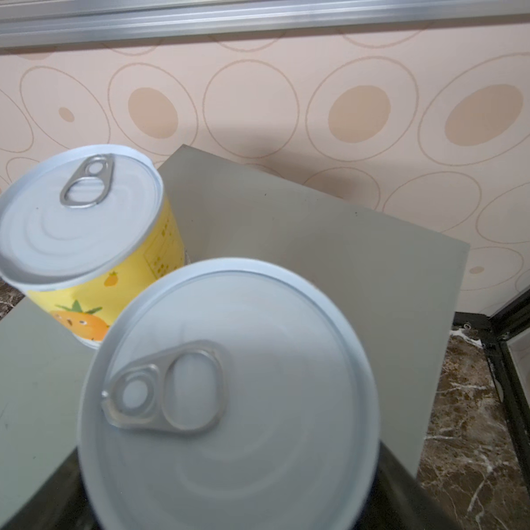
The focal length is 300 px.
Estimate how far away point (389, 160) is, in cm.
33.6
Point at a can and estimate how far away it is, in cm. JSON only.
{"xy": [81, 234], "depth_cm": 11.8}
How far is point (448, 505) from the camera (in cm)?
37.3
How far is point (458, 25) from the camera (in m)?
0.235
